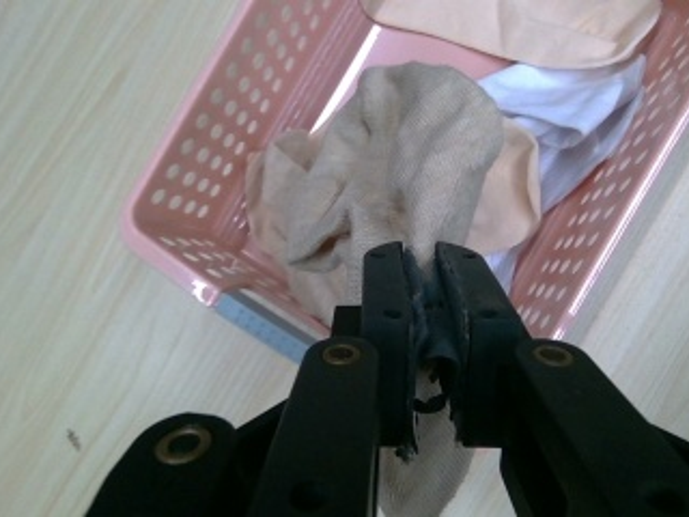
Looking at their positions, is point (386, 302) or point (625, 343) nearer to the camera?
point (386, 302)

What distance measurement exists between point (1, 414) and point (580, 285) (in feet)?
1.24

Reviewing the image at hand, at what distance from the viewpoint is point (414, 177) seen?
0.12 metres

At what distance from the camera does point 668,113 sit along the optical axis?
8.17 inches

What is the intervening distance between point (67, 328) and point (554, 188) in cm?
33.2

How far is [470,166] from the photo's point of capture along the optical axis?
0.12 m

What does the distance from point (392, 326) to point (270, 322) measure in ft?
0.49

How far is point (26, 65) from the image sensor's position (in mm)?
343

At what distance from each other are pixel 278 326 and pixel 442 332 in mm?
143

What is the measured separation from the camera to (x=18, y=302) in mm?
338

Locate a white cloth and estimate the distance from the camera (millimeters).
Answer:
(578, 102), 248 millimeters

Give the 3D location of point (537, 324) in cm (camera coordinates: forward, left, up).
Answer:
(22.2, -9.5, -3.2)

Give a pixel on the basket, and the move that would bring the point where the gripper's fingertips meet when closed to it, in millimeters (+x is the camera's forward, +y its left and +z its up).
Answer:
(203, 205), offset (178, 103, 40)

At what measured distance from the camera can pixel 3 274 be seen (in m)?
0.34

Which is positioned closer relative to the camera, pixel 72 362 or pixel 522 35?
pixel 522 35

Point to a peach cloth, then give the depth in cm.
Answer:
(526, 29), 27.7 cm

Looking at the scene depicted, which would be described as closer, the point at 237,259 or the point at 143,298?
the point at 237,259

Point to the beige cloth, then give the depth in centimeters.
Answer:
(412,162), 11.9 centimeters

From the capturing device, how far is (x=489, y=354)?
79mm

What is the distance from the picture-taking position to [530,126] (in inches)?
9.92

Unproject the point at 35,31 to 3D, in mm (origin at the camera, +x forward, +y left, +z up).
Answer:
(343, 216, 160)
